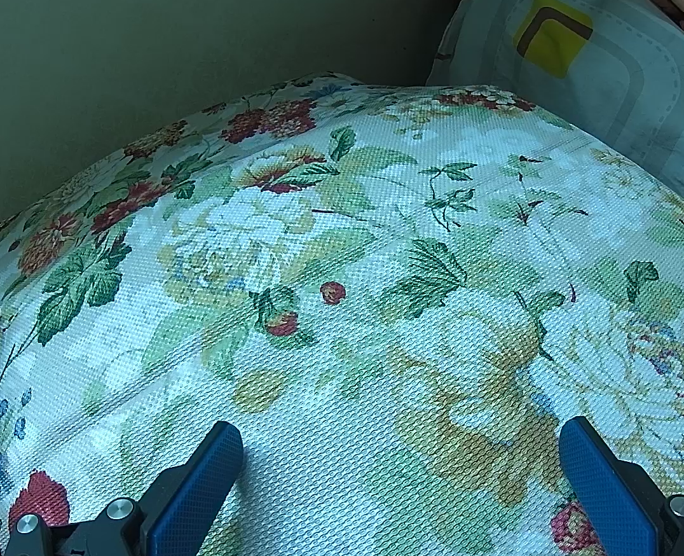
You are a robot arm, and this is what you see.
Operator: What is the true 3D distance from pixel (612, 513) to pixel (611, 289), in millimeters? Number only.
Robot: 101
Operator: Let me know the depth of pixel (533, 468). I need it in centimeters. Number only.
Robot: 9.4
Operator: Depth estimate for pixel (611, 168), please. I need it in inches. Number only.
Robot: 7.2
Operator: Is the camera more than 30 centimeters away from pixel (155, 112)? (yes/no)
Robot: yes
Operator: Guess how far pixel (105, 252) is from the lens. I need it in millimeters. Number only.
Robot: 192
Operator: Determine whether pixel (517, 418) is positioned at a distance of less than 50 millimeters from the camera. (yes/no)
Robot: no
